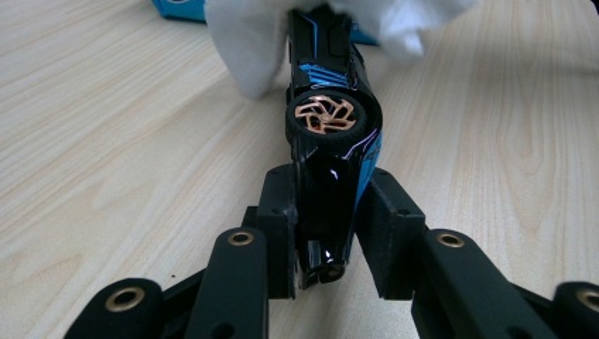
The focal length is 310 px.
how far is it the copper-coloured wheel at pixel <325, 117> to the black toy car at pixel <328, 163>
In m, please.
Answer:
About 0.011 m
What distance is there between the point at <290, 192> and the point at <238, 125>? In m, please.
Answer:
About 0.104 m
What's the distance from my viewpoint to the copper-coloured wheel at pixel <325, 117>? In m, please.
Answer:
About 0.075 m
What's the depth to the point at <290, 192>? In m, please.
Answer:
About 0.082 m
